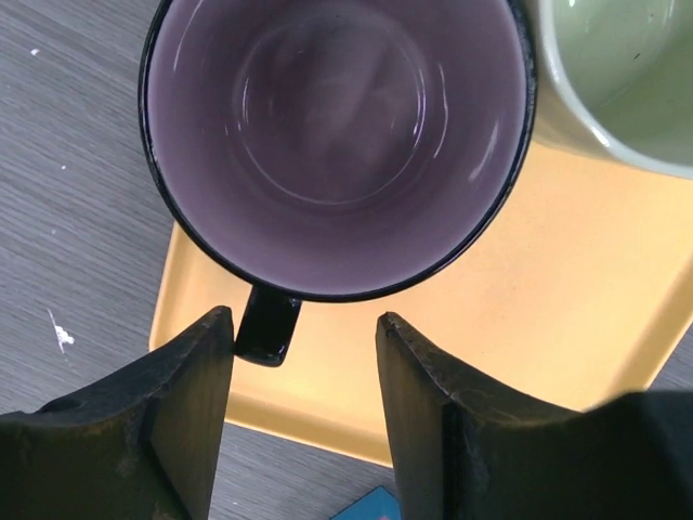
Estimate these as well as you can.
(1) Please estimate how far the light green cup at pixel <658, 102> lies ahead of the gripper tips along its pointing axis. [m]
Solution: 0.064 meters.
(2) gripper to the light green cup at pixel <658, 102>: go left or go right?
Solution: Right.
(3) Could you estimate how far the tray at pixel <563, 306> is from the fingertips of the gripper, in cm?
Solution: 13.3 centimeters.
